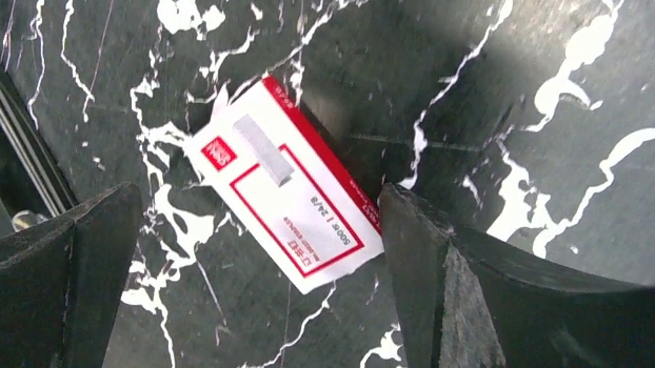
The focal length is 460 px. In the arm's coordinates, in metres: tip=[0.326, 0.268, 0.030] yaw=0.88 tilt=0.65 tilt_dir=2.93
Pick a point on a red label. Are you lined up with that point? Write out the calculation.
Red label: pixel (217, 150)
Where the gripper would land if lowered vertically: (263, 186)
Offset right in the picture ≈ -0.016 m
Offset up in the picture ≈ 0.011 m
Picture right, in the arm's axes = (cos(yaw), sin(yaw)) = (cos(0.88), sin(0.88)) = (0.637, 0.771)
Picture up, in the arm's axes = (-sin(yaw), cos(yaw)) = (-0.771, 0.637)
Move = offset right × picture right + offset up × picture up = -0.016 × (0.637, 0.771) + 0.011 × (-0.771, 0.637) = (-0.019, -0.005) m
New position = tip + move = (0.326, 0.268) + (-0.019, -0.005) = (0.307, 0.263) m
Length of the move = √((-0.019)² + (-0.005)²) = 0.01965 m
Lined up (within 0.02 m)? 0.01965 < 0.02, so yes
